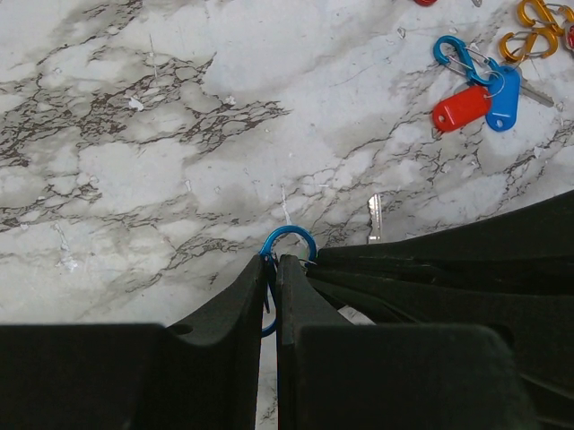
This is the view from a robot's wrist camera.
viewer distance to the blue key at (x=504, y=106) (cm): 25.0
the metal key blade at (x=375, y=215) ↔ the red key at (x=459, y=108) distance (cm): 9.8
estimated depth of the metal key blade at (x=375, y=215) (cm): 22.8
